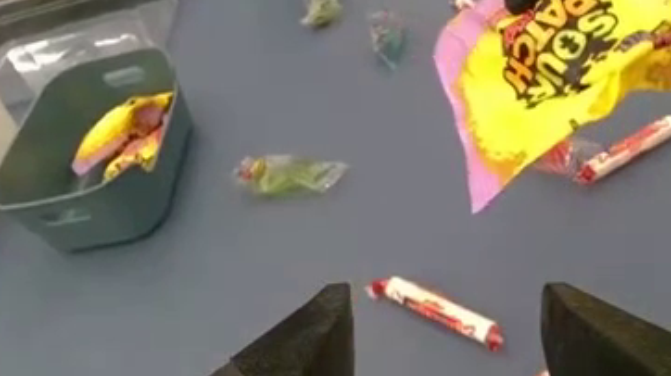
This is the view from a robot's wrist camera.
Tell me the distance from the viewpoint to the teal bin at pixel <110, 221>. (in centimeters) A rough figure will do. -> 40 centimeters
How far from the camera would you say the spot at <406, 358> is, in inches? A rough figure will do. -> 12 inches
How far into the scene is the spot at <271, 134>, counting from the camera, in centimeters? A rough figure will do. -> 46 centimeters
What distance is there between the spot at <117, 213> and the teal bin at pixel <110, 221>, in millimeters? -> 8 millimeters
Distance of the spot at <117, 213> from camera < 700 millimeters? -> Yes
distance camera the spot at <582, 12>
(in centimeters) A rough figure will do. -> 15 centimeters
